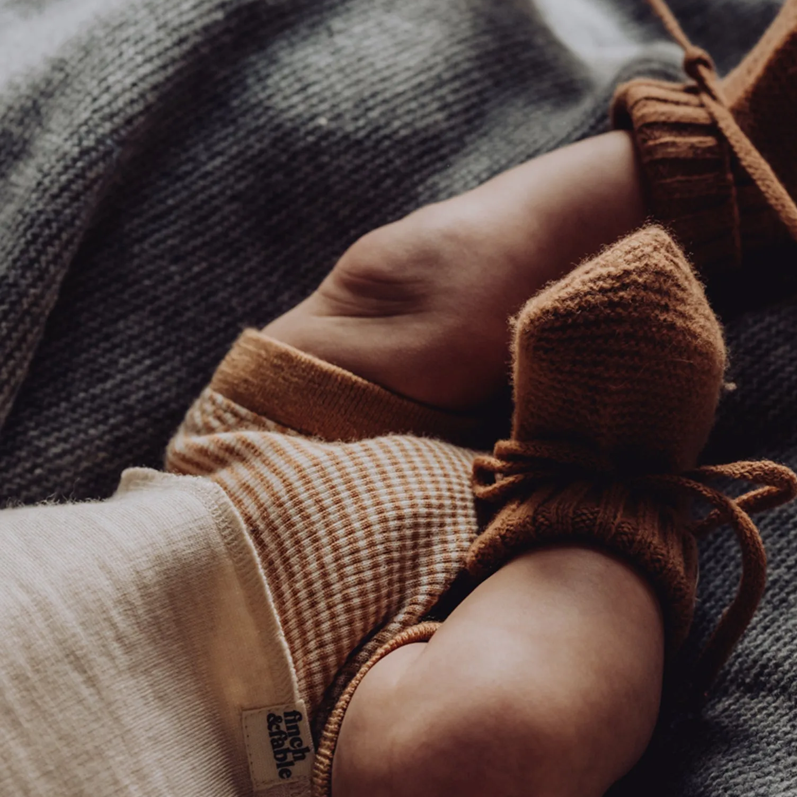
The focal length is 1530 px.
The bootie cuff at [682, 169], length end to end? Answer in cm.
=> 6.0 centimeters.
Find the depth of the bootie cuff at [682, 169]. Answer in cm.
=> 44.3 centimeters.
